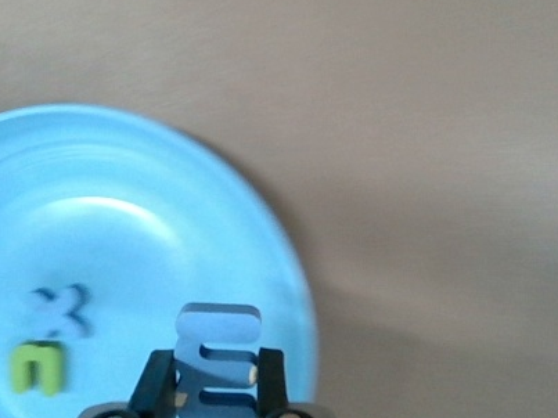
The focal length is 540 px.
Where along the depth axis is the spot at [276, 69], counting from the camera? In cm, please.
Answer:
Looks like 22.7 centimeters.
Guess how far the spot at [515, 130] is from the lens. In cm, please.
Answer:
Around 22.7 centimeters.
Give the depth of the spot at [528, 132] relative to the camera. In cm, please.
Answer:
I'd estimate 22.7 centimeters.
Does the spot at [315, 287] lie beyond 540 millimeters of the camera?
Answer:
no
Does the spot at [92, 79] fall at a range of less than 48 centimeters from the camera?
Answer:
yes
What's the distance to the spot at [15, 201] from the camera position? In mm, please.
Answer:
About 230 millimeters.
